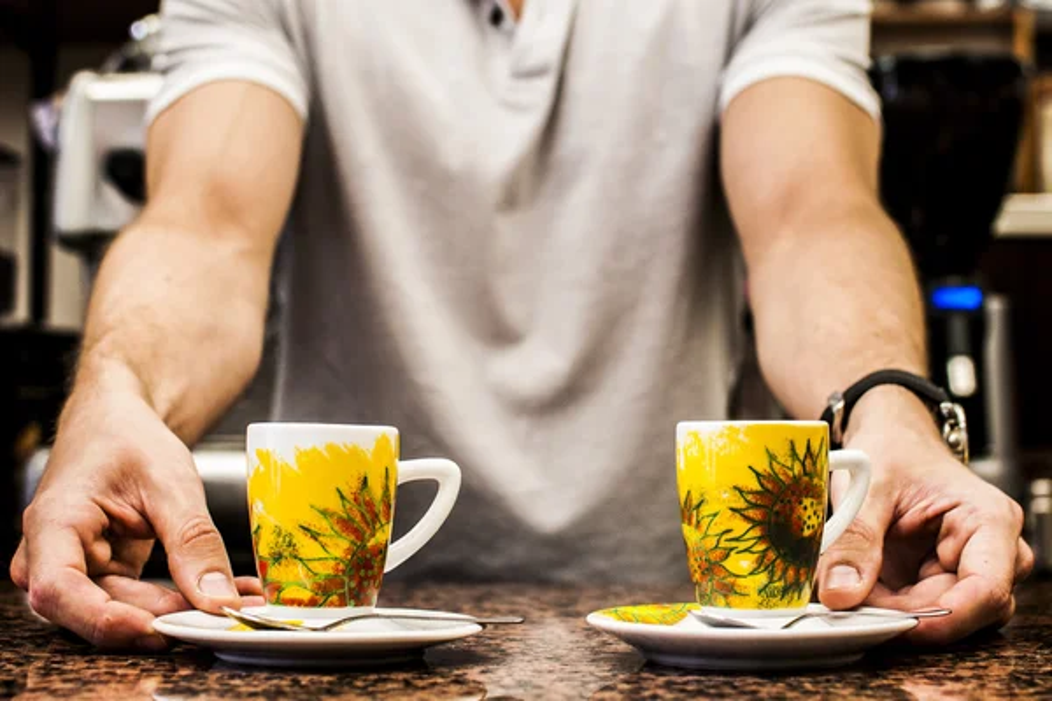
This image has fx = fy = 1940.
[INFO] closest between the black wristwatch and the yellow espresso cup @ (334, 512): yellow espresso cup
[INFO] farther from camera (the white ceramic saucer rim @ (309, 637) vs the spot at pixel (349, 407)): spot at pixel (349, 407)
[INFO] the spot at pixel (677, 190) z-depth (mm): 1254
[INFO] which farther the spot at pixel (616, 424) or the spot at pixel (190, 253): spot at pixel (616, 424)
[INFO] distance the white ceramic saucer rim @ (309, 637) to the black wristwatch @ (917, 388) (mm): 336
